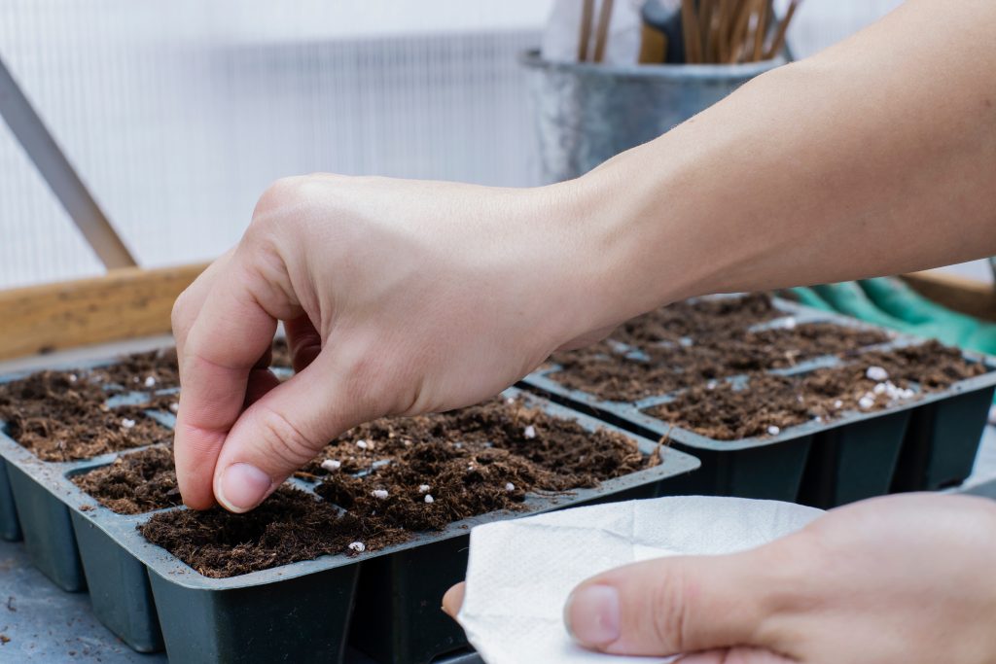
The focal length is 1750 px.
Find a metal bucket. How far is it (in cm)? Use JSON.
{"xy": [618, 105], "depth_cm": 102.3}
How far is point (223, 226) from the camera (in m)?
1.14
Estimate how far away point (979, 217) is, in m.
0.63
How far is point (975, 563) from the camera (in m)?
0.54
